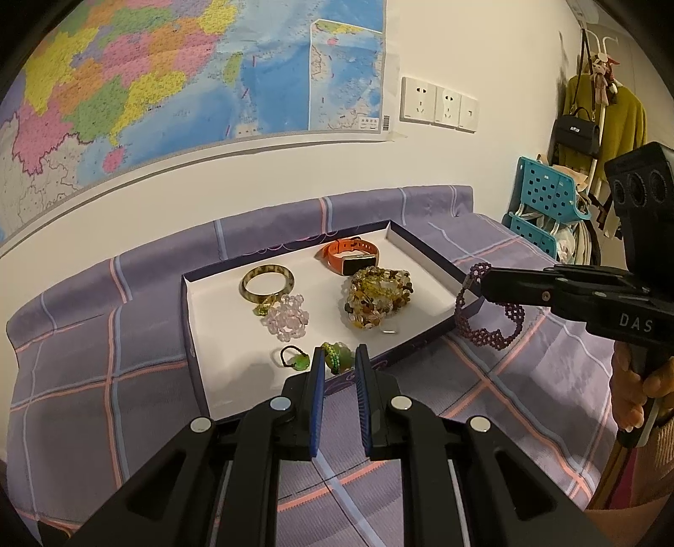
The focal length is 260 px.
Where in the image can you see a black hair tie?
(295, 360)

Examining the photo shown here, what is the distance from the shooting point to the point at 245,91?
9.63 inches

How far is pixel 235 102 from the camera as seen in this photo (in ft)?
0.816

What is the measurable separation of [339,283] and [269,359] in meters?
0.125

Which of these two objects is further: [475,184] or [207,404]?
[475,184]

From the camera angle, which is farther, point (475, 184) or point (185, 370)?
point (475, 184)

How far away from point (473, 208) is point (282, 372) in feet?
2.041

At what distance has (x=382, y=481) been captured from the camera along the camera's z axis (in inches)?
5.69

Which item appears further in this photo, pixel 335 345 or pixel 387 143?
pixel 387 143

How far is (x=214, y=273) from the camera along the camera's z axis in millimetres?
280

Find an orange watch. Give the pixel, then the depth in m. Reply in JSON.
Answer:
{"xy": [357, 262], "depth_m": 0.305}

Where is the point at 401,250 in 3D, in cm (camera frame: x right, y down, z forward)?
(9.3, -5.8, 36.6)

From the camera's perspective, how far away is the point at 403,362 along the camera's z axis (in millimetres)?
224

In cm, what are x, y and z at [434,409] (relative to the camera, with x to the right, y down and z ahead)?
(8.0, 9.9, 18.8)

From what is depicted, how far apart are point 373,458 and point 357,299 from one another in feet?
0.674

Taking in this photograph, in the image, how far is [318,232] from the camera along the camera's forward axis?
410 mm

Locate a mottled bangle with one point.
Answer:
[268,268]

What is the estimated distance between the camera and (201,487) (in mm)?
45

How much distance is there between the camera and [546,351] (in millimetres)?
225

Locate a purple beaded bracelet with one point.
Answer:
(476, 339)

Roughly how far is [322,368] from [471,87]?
650mm
